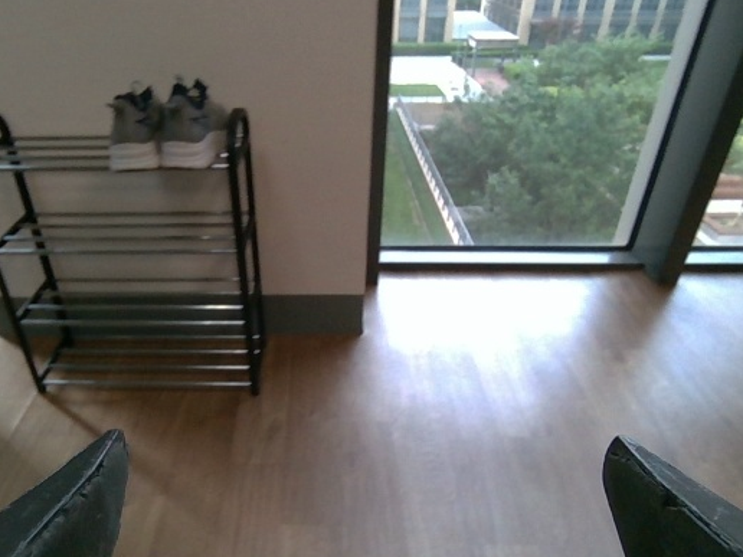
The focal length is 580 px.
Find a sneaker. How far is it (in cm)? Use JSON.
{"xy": [133, 143], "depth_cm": 92.0}
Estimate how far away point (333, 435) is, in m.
1.124
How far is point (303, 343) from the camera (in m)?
1.394
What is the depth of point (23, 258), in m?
1.254
